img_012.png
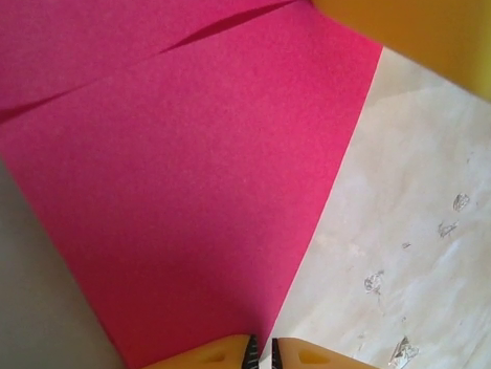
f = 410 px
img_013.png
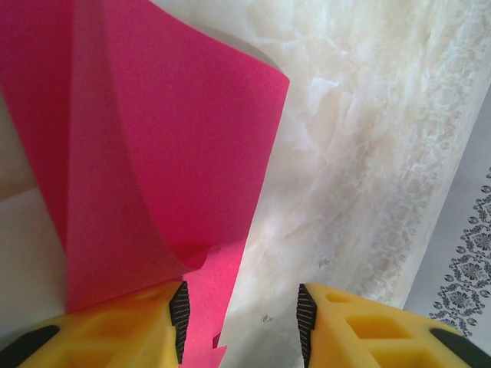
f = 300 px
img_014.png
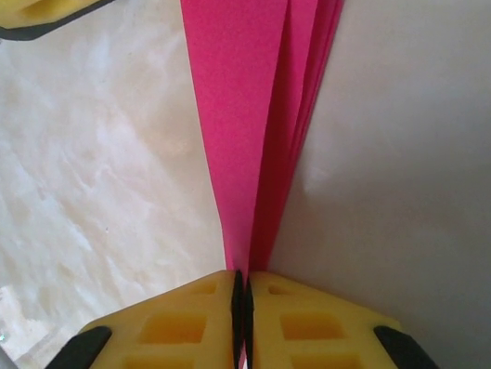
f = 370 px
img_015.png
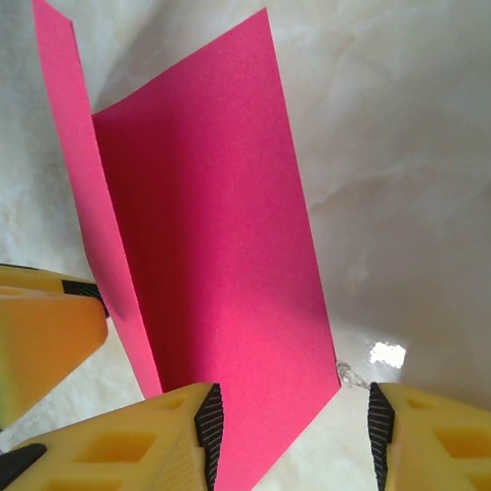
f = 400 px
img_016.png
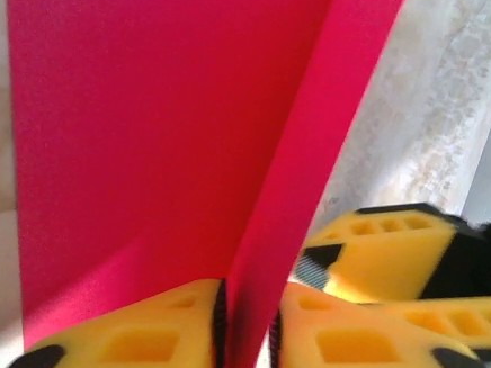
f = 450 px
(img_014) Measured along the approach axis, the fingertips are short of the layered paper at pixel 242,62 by 1.4 centimeters.
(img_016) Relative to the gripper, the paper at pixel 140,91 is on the left.
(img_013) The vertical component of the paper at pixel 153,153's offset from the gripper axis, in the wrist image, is 4.7 centimeters up.
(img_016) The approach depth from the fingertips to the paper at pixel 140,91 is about 1.6 centimeters.
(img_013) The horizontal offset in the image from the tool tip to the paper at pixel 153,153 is 2.1 centimeters to the left.
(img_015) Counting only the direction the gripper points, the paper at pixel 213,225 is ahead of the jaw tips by 4.6 centimeters.
